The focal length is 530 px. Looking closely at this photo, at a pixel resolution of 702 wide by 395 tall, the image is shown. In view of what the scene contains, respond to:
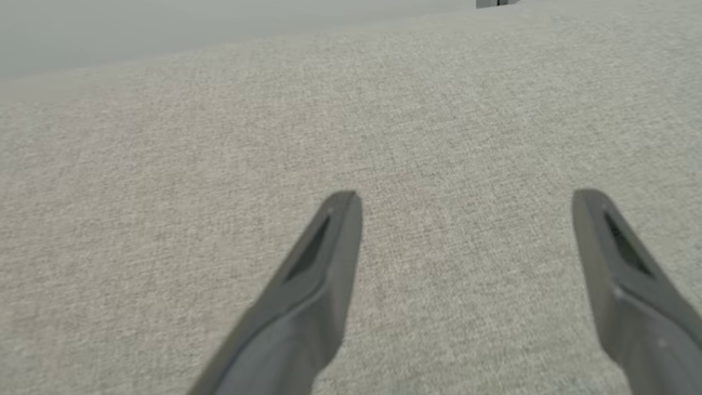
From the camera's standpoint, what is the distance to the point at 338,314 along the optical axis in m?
0.089

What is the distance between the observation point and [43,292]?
19.9cm

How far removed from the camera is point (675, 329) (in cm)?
6.5

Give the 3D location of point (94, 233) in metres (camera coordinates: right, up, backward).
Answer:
(-0.088, -0.012, -0.216)

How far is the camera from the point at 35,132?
0.285m

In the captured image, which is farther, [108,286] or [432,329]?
[108,286]

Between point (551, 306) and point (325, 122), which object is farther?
point (325, 122)

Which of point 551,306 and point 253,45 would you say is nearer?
point 551,306

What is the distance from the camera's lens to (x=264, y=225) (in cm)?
20.4

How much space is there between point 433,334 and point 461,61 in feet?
0.540

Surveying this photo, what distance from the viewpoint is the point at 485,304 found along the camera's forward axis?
0.530 ft

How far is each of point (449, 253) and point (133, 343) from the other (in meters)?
0.095

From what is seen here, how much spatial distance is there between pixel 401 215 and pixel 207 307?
67 mm

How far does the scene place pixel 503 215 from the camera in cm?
18.6

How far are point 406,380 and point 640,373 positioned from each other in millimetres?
88

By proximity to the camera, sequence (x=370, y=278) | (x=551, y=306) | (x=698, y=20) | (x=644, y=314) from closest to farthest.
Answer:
(x=644, y=314)
(x=551, y=306)
(x=370, y=278)
(x=698, y=20)

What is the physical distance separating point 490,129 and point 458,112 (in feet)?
0.065

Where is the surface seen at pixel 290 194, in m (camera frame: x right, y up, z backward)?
(-0.022, 0.001, -0.213)

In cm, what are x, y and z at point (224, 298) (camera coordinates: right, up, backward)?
(-3.7, -3.0, -18.3)

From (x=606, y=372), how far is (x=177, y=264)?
0.138 meters

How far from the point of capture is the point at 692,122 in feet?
0.680

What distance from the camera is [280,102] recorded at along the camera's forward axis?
0.269m

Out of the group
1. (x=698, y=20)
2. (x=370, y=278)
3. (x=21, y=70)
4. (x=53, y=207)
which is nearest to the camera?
(x=370, y=278)
